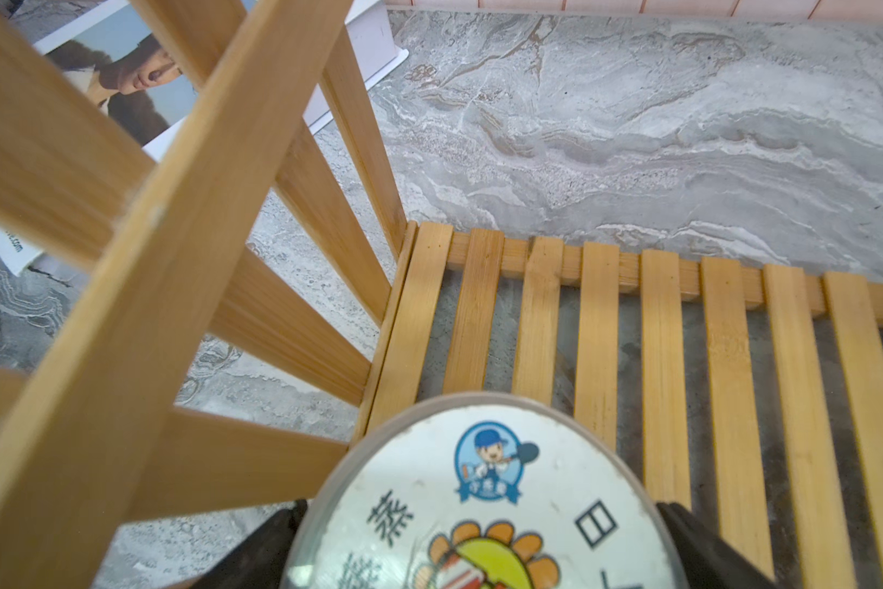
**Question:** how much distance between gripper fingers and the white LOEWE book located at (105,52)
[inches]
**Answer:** 14.0 inches

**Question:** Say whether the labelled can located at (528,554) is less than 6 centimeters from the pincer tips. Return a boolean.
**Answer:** True

